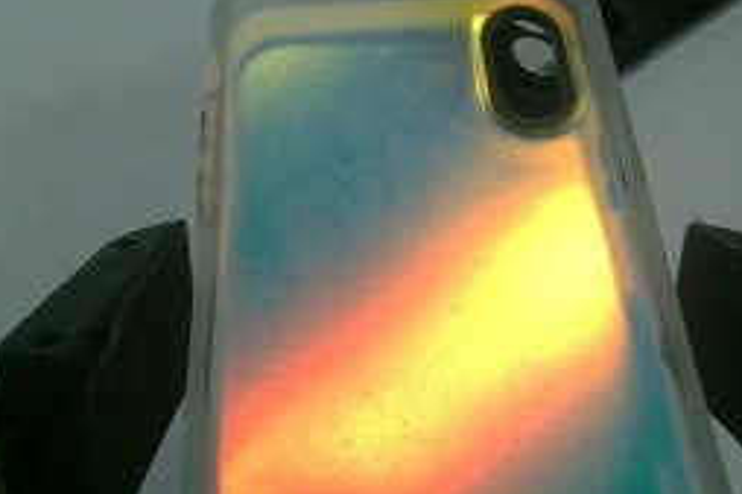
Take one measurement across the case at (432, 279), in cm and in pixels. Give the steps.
True size ~ 6.5 cm
Endpoints: (197, 279), (667, 279)
Apparent size = 667 - 197 = 470 px
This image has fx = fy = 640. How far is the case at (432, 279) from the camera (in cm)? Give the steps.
Depth = focal length * true size / apparent size = 640 * 6.5 / 470 = 8.9 cm
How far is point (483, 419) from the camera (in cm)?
8.0
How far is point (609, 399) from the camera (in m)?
0.080
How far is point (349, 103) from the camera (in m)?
0.102
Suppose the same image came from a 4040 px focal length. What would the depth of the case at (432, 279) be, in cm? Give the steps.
Depth = focal length * true size / apparent size = 4040 * 6.5 / 470 = 55.9 cm
